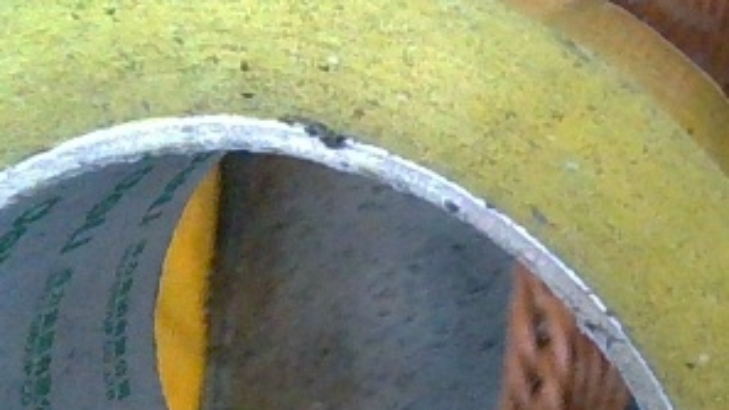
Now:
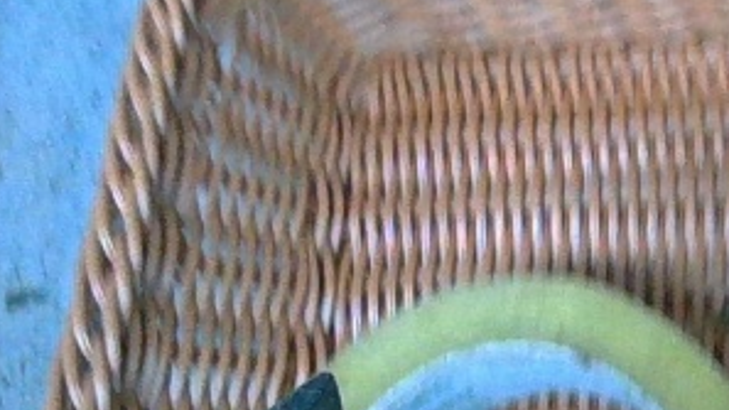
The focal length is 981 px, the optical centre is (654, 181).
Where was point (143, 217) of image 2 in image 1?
hidden
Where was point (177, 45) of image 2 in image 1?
out of view
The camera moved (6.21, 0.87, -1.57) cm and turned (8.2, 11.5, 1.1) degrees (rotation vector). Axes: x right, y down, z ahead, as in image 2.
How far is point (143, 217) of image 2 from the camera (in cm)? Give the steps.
Same point in image 1: hidden, so can't triangulate
Depth by eye ≈ 22.5 cm
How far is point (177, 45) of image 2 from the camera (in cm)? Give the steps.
Same point in image 1: out of view, so can't triangulate
Depth by eye ≈ 24.1 cm
